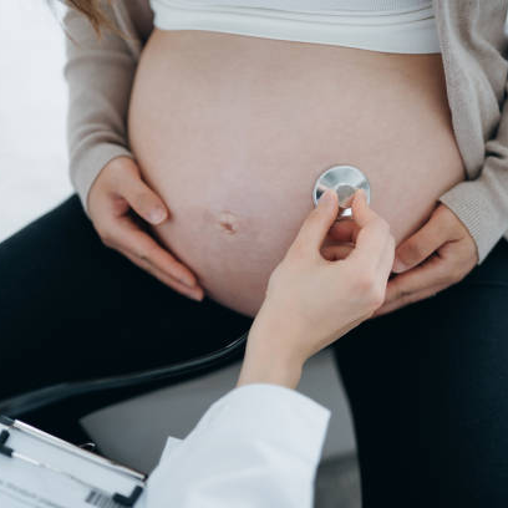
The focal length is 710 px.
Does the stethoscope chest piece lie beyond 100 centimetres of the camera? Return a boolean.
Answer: False
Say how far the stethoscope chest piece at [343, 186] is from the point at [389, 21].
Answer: Roughly 14.3 centimetres.
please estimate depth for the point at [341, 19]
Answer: 58.0 centimetres.
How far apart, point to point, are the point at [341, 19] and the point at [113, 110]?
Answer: approx 24.3 centimetres
